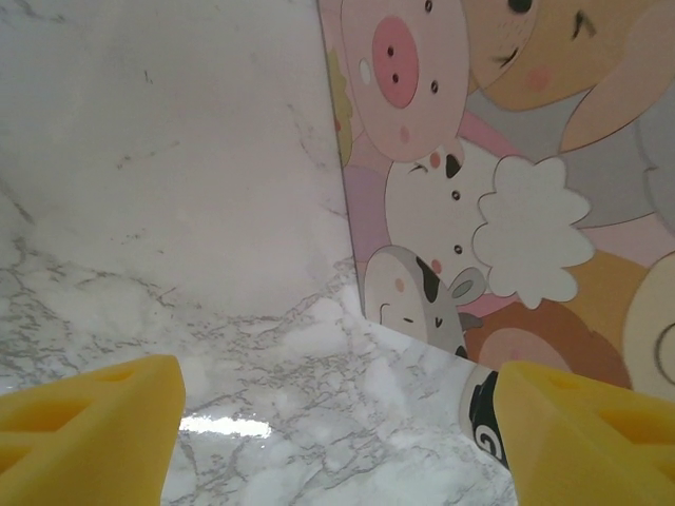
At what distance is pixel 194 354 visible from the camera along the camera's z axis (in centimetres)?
15.0

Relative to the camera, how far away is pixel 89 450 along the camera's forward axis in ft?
0.203

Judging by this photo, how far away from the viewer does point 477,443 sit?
0.259 metres

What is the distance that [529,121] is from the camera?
109 millimetres

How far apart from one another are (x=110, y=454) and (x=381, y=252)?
4.96 inches

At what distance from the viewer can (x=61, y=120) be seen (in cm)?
11.7

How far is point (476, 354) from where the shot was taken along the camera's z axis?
149mm

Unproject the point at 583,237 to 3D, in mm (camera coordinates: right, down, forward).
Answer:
(64, -4, 106)

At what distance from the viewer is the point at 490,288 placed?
135 millimetres

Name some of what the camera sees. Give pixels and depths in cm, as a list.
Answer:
- table (296, 381): 18.0 cm

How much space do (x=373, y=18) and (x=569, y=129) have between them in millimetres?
78

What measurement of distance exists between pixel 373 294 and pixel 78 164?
12.3 cm

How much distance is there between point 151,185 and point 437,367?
18.3 centimetres

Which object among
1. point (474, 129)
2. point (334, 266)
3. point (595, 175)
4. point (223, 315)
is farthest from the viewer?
point (334, 266)

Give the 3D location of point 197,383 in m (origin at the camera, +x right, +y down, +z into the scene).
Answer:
(-0.051, 0.049, 0.153)

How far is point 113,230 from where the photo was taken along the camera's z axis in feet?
0.423

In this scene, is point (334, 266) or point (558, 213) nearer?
point (558, 213)

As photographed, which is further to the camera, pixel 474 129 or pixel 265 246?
pixel 265 246
